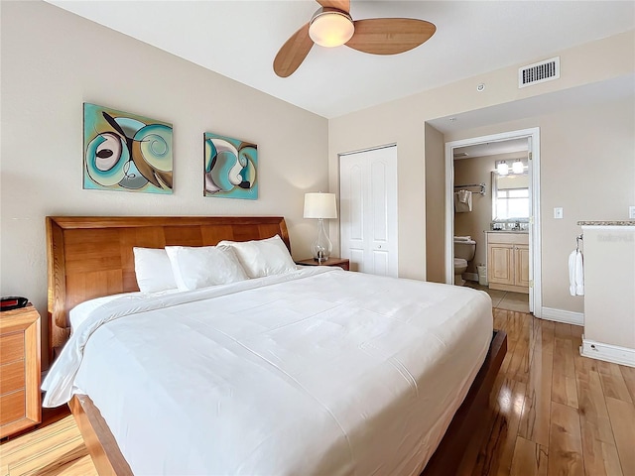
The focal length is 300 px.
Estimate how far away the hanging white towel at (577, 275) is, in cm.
259.8
